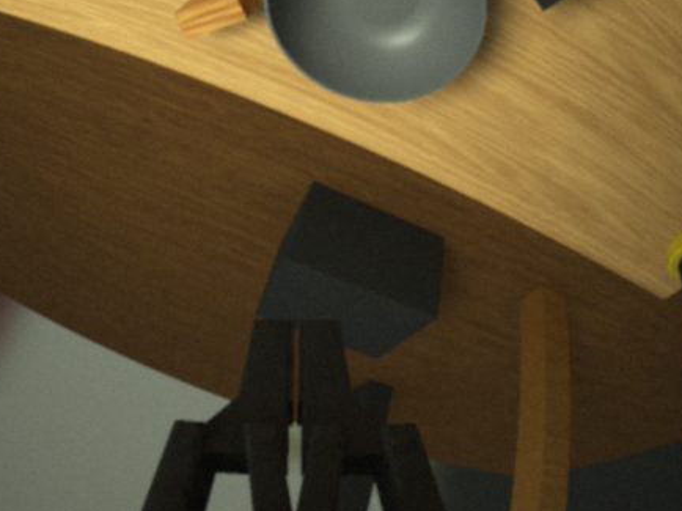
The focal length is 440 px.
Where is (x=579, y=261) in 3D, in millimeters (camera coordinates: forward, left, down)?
(1566, -931, 40)

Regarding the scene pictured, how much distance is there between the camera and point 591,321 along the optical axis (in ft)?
6.166

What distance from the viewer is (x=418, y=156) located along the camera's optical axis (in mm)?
449

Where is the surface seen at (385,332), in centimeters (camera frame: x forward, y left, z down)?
(155.6, -16.0, 27.4)

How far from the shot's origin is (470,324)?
6.846 feet

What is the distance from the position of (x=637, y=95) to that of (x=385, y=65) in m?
0.240

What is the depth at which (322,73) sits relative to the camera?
0.344 meters

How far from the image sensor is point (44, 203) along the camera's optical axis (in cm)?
203.6

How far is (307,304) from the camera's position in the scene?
1.502 m

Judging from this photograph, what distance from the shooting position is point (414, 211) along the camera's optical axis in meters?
1.533

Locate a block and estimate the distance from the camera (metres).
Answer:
(217, 8), 0.314 metres

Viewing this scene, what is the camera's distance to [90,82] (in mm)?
1303

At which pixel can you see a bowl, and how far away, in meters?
[374, 2], 0.318 meters
